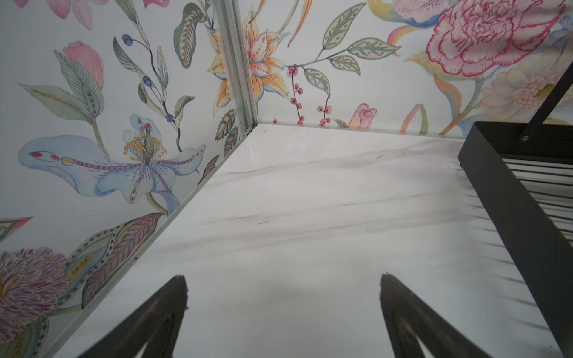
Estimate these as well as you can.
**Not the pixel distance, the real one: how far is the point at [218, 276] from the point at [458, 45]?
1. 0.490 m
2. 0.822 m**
1

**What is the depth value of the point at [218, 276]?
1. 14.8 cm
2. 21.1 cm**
2

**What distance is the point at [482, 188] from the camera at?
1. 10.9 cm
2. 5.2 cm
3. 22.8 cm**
3

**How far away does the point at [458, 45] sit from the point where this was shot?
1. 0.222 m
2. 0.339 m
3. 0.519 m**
2

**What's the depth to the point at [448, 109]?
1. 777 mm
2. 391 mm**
2

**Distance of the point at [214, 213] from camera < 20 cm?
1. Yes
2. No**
2

